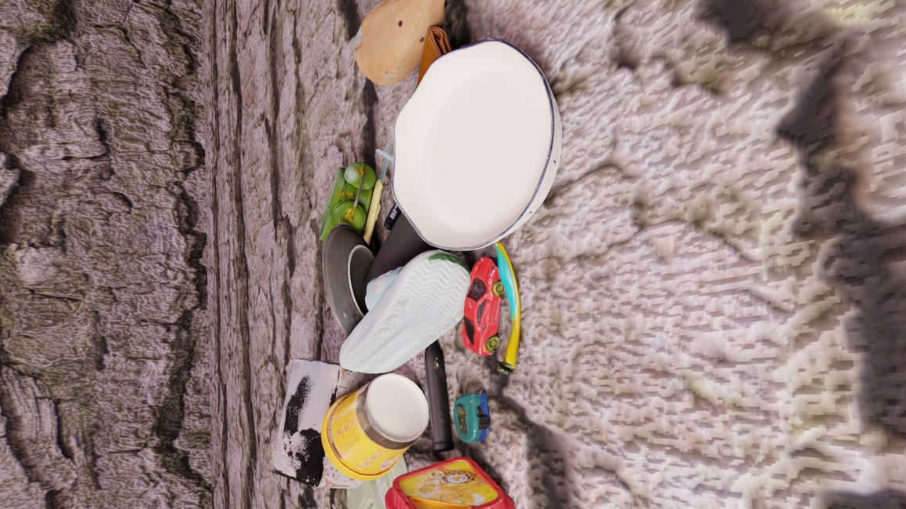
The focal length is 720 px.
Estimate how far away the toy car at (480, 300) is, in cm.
77.3
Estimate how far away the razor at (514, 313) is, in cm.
72.7
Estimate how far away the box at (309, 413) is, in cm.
111.6
